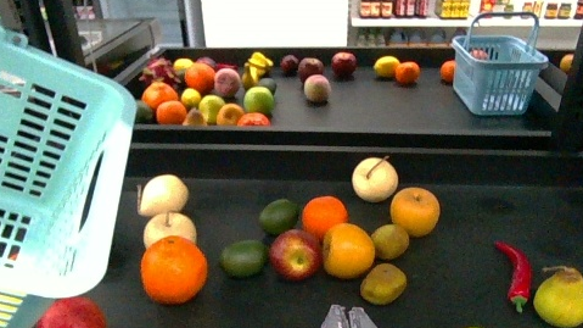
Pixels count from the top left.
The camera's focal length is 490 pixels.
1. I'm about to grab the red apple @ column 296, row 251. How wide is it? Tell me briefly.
Close to 81 millimetres.
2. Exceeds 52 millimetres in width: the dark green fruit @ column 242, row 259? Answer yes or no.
Yes
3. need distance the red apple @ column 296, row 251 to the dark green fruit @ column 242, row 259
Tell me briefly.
They're about 86 millimetres apart.
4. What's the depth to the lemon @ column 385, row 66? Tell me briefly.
It's about 1872 millimetres away.
